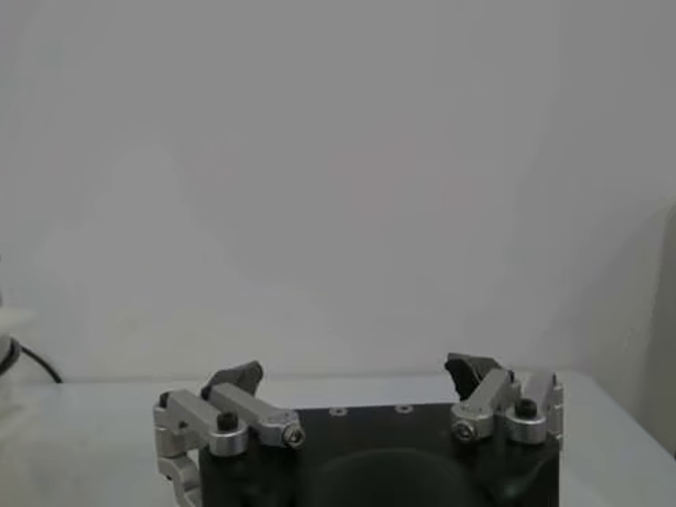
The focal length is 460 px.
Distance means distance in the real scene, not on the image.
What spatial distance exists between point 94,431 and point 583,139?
0.682 metres

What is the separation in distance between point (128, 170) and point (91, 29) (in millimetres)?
176

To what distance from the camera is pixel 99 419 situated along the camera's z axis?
0.538 m

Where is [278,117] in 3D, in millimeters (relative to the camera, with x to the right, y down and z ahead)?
(-75, -170, 573)

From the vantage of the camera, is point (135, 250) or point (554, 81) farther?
point (135, 250)

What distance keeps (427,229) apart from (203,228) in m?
0.297

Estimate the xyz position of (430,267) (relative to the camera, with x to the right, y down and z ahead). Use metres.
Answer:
(0.122, 0.020, 0.603)

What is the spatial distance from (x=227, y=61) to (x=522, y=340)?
1.741 ft

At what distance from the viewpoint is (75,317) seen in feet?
2.073

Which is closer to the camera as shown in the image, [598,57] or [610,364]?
[598,57]

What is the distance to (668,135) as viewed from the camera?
56.1 cm

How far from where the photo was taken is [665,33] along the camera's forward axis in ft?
1.770

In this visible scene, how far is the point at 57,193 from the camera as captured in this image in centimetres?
60.3

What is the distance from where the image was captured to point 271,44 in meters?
0.558

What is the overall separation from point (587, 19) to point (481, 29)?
0.406ft

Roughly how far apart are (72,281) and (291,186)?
1.104ft

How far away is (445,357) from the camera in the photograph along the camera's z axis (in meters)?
0.627

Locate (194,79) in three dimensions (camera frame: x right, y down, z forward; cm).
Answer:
(-18.0, -21.8, 56.9)

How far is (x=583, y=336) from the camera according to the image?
61.5 centimetres

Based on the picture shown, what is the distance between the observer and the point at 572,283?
1.973ft
